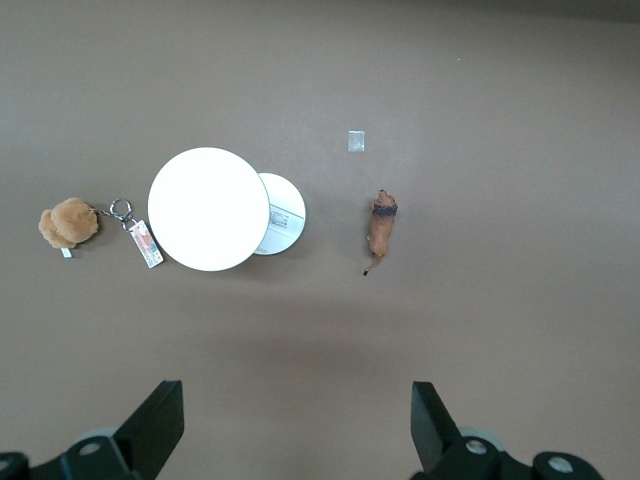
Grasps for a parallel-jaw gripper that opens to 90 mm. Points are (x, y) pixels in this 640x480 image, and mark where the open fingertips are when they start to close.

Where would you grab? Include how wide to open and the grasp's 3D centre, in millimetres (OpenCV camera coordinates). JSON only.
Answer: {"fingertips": [[363, 224], [398, 228]], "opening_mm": 51, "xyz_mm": [82, -25, 552]}

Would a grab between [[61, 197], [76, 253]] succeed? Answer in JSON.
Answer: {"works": true}

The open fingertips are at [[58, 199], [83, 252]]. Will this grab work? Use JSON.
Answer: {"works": true}

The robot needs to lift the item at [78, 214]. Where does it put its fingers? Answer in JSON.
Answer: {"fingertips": [[56, 200], [89, 247]]}

